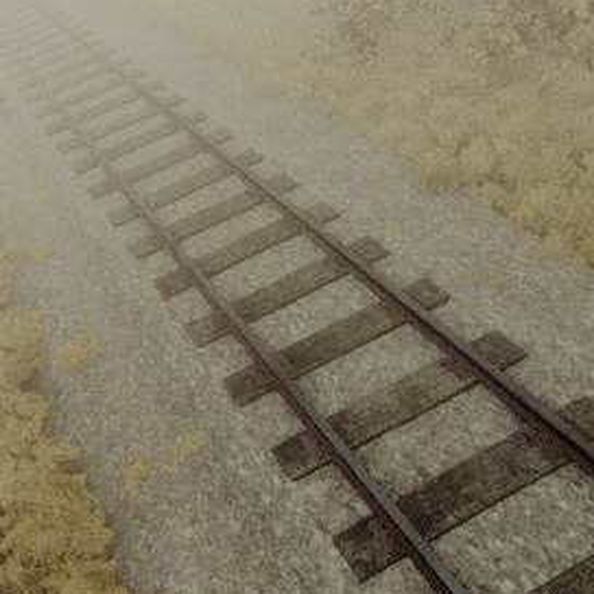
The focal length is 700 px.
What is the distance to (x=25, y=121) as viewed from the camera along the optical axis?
13607 millimetres

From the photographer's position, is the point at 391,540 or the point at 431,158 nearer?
the point at 391,540

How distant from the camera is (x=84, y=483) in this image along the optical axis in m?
6.88

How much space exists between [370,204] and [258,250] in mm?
1704

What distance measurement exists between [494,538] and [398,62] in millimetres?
9622

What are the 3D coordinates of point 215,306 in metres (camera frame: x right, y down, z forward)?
(-0.98, 0.10, 8.02)

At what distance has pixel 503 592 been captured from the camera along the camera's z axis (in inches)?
210

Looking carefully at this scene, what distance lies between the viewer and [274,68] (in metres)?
13.9

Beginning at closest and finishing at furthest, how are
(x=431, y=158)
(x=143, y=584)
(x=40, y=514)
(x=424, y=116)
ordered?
(x=143, y=584) < (x=40, y=514) < (x=431, y=158) < (x=424, y=116)

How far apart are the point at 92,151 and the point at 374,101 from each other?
196 inches

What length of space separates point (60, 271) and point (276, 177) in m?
3.36

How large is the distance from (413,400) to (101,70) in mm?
11354

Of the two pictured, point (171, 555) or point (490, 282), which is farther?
point (490, 282)

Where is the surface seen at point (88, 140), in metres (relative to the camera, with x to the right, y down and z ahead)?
(-3.67, -2.74, 11.70)

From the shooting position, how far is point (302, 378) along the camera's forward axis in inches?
280

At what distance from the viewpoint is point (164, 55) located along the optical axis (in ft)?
50.1

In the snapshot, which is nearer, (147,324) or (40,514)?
(40,514)

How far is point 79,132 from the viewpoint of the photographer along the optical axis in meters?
12.1

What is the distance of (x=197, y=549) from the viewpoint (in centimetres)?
600

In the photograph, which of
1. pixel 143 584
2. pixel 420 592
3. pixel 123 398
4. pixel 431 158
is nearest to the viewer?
pixel 420 592

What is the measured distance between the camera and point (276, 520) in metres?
5.98

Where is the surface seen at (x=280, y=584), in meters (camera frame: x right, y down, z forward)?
(-0.17, 2.26, 5.66)

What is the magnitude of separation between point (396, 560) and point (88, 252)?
6137mm
